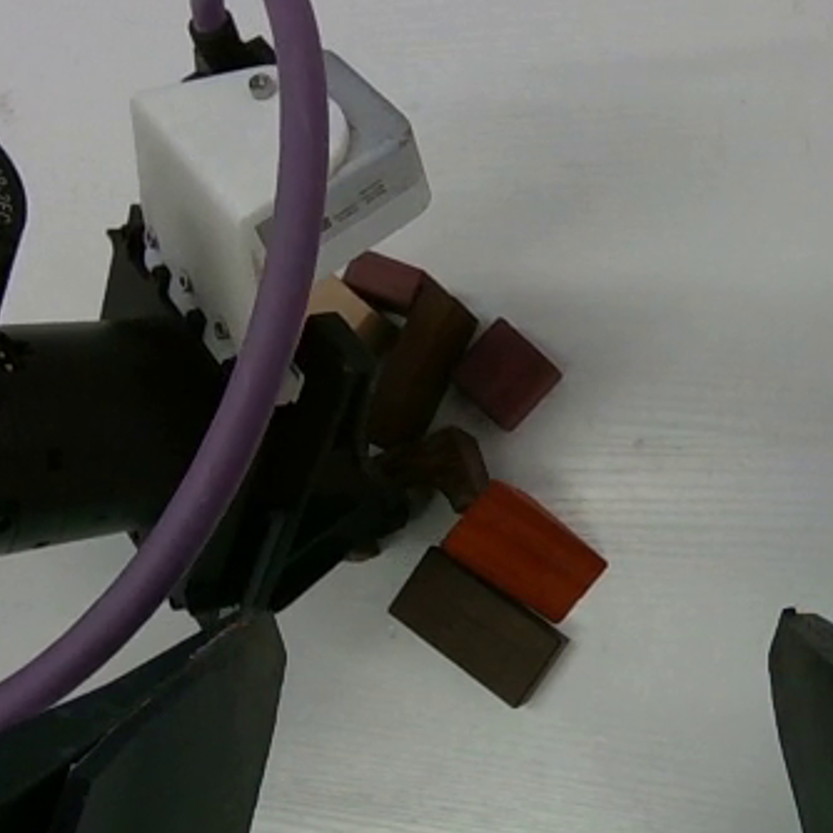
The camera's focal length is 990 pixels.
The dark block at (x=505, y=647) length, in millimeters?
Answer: 60
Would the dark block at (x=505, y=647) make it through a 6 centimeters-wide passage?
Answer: yes
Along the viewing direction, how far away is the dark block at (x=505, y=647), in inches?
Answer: 13.5
